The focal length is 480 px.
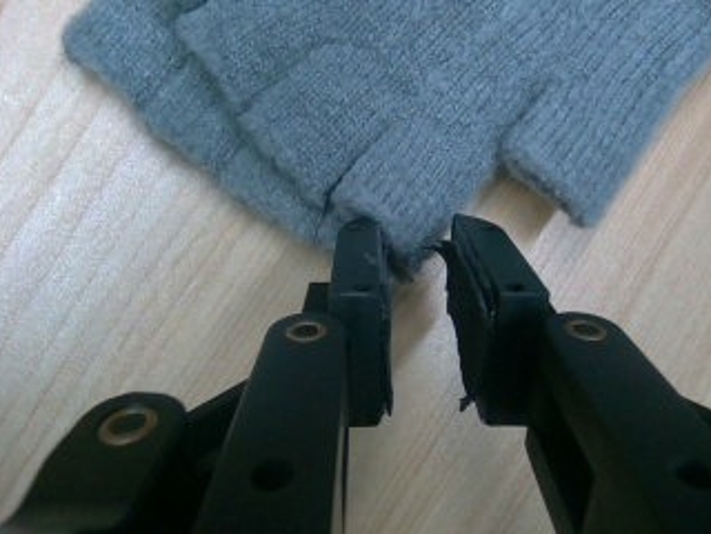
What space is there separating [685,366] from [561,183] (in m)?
0.065

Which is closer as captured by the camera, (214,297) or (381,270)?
(381,270)

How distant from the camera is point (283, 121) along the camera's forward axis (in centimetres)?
10.8

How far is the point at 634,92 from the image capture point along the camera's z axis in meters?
0.107

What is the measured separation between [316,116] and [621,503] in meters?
0.091

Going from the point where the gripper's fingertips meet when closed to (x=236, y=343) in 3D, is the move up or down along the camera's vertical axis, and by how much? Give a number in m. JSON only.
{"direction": "down", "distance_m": 0.022}

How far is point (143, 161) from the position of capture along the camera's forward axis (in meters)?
0.114

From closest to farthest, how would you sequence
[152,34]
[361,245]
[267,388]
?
[267,388] → [361,245] → [152,34]

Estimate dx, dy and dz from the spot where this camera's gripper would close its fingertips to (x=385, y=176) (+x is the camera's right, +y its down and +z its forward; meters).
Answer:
(-0.004, -0.016, 0.002)

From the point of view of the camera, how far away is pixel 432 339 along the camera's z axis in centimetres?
11.8

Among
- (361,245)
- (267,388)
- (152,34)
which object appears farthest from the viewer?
(152,34)

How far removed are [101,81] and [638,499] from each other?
0.128m

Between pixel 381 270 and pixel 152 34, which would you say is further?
pixel 152 34

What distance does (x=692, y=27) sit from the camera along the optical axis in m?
0.108

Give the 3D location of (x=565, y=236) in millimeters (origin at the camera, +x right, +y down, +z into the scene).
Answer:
(55, -8, 123)

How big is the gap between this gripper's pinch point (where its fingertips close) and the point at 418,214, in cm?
1.2

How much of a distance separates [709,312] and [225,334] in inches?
5.02

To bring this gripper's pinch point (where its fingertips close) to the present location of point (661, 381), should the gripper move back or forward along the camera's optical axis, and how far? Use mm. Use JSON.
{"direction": "back", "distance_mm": 46}

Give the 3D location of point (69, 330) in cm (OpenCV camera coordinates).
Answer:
(-6.3, 1.4, 11.0)

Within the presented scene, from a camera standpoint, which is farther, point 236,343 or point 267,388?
point 236,343

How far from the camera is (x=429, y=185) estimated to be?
0.108 metres

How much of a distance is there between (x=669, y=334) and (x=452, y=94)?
8.6 cm

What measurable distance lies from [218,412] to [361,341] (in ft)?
0.077

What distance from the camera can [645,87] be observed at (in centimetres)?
10.7

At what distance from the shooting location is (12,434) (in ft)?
0.354

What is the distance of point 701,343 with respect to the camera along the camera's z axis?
125 mm

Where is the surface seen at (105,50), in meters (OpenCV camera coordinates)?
(-0.054, -0.047, 0.108)
